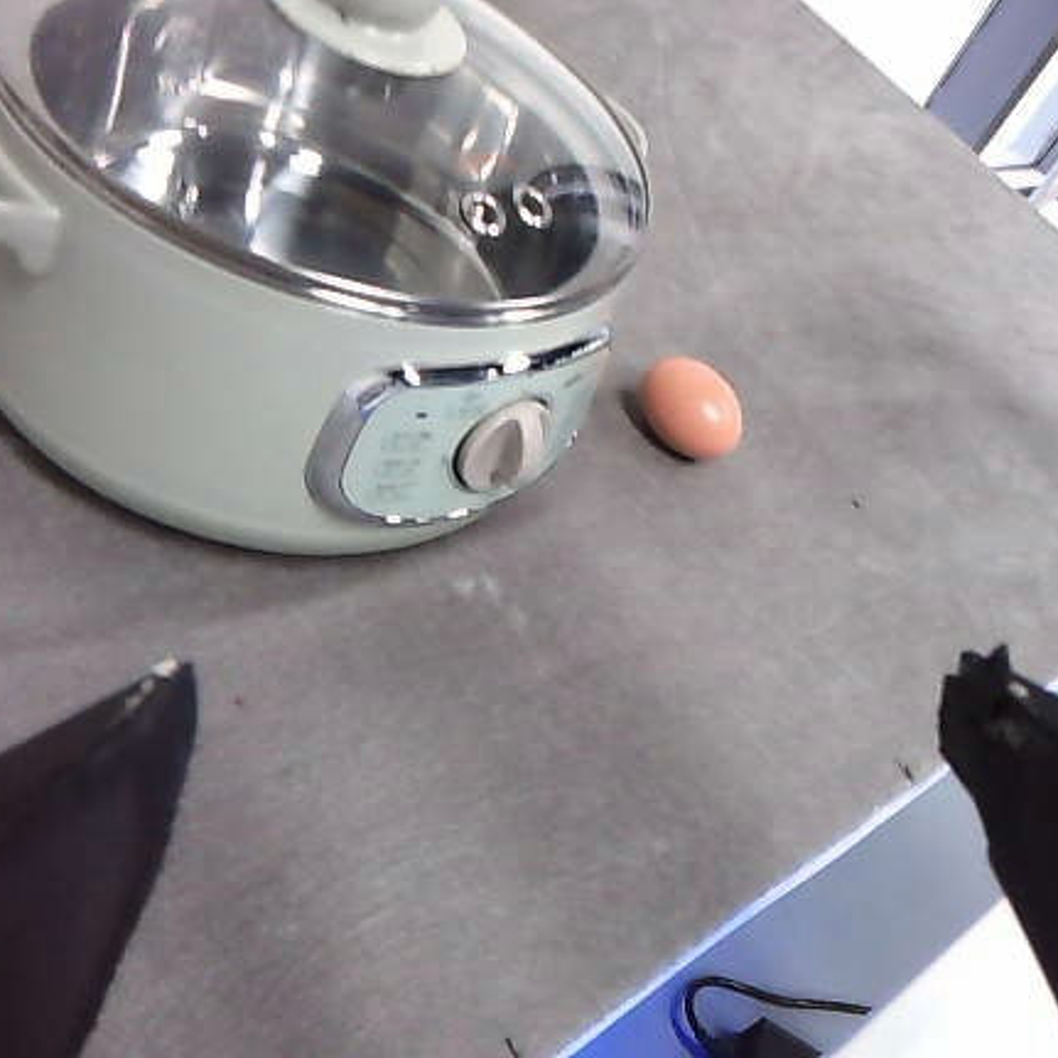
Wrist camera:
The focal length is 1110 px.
**With an aperture of 10 centimeters, is the gripper too narrow for the egg? (Y/N)**
N

**Given a maximum jaw aperture of 2 centimeters, is the knob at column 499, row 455 too wide to be grasped between the jaws? (Y/N)**
Y

**Reply with right or left: which side of the knob is the pot at column 276, row 320 on in the image?**
left

**Hey, the place where the knob at column 499, row 455 is: how would the egg at column 691, row 406 have to move to get there, in the camera's left/right, up/down and forward/back? Report lengths in cm. No need to be exact.**
left 8 centimeters, down 3 centimeters, back 15 centimeters

**Which way, closer to the camera or farther from it, must the egg be carried to arrive at the pot at column 276, row 320?**
closer

